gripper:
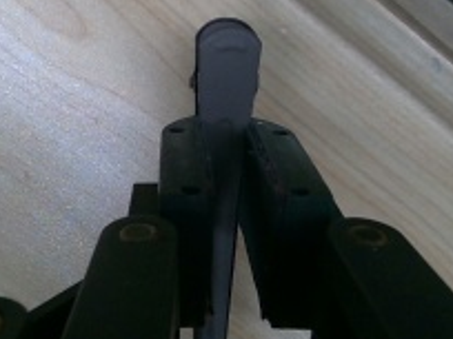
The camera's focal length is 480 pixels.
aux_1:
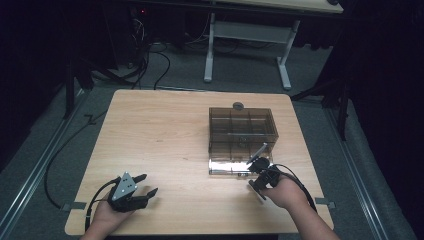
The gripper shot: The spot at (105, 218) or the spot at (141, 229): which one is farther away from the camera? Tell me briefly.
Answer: It's the spot at (105, 218).
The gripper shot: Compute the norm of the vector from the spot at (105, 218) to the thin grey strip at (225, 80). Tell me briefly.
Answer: They're about 5.9cm apart.
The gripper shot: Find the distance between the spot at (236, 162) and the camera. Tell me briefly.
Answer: Maybe 9.7cm.
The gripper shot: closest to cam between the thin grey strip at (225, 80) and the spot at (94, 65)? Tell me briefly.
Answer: The nearer one is the thin grey strip at (225, 80).
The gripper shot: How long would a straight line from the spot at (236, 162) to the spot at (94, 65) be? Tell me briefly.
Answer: roughly 4.8cm
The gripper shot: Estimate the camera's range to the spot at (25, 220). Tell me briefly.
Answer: Maybe 12.8cm.
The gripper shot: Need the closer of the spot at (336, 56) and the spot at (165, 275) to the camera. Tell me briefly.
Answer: The nearer one is the spot at (165, 275).
